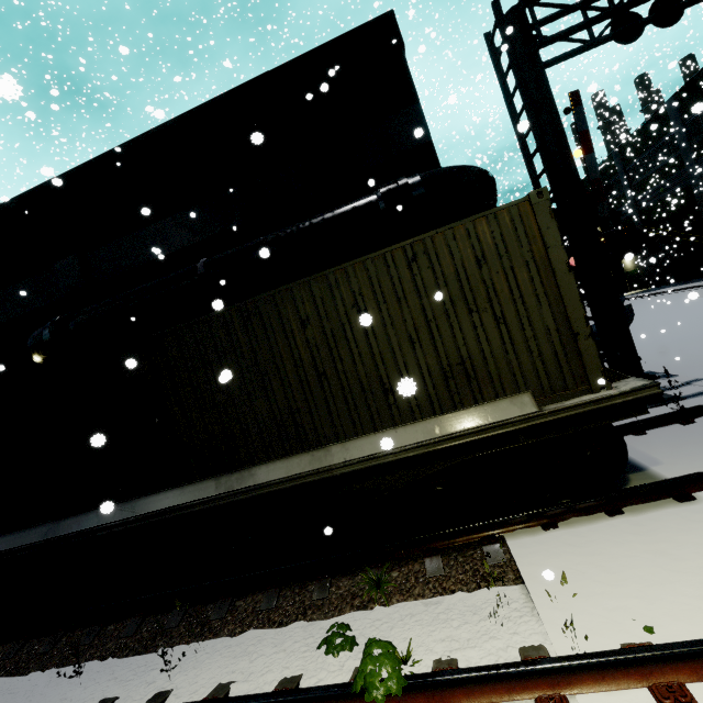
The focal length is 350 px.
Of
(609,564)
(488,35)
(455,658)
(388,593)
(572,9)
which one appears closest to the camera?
(455,658)

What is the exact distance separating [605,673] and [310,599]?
11.0 feet

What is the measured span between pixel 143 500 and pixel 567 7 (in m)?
12.2

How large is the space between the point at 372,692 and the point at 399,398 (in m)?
3.00

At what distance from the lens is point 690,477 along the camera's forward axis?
4281 millimetres

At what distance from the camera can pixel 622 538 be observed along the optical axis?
12.7 feet

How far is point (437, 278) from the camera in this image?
470 centimetres

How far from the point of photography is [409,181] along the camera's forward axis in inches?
311

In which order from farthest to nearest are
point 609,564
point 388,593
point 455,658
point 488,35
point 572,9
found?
point 488,35, point 572,9, point 388,593, point 609,564, point 455,658

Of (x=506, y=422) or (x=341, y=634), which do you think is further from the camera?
(x=506, y=422)

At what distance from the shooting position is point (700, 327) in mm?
13781

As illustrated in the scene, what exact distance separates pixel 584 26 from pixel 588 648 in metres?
10.2

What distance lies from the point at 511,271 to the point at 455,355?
128cm

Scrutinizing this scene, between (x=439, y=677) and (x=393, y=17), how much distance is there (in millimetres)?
12690

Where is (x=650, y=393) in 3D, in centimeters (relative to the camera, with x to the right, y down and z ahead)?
(351, 50, 412)

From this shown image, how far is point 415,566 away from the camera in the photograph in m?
4.62

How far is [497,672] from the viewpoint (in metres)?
2.68

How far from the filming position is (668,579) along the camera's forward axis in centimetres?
322

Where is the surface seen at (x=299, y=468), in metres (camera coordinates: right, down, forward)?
(-0.74, 1.67, 5.00)

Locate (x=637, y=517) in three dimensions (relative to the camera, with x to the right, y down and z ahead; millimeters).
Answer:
(3361, 1955, 4129)

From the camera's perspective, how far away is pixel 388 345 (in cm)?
489

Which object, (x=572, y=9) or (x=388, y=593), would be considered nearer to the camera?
(x=388, y=593)

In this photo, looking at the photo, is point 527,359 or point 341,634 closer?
point 341,634
